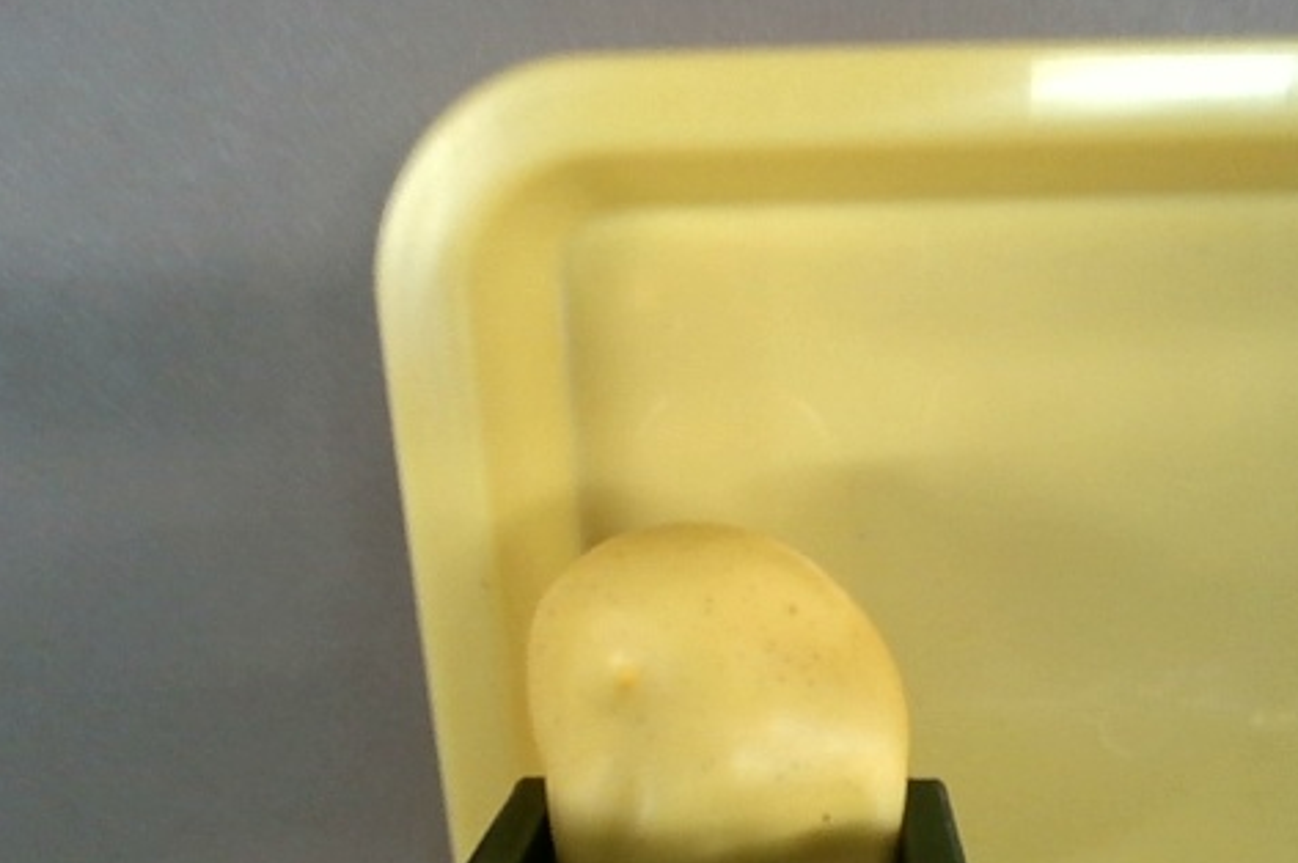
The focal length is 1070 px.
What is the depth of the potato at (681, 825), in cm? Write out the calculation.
Actual span ≈ 4.5 cm
Edges: (554, 825), (897, 825)
Apparent span = 897 - 554 = 343 px
Depth = focal length * actual span / apparent span = 1070 * 4.5 / 343 = 14.0 cm
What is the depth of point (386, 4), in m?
0.190
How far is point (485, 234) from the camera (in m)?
0.183
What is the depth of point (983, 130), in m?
0.176
